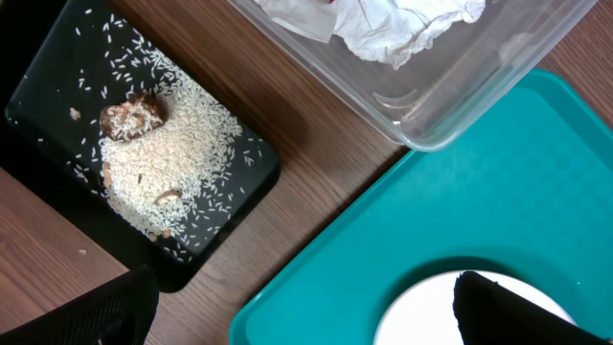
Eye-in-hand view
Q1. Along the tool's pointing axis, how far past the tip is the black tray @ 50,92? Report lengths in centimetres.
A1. 24.5 centimetres.

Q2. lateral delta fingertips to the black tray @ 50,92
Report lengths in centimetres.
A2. 26.0 centimetres to the left.

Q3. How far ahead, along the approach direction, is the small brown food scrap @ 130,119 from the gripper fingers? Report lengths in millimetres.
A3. 206 millimetres.

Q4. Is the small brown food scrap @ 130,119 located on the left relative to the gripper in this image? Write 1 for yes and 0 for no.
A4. 1

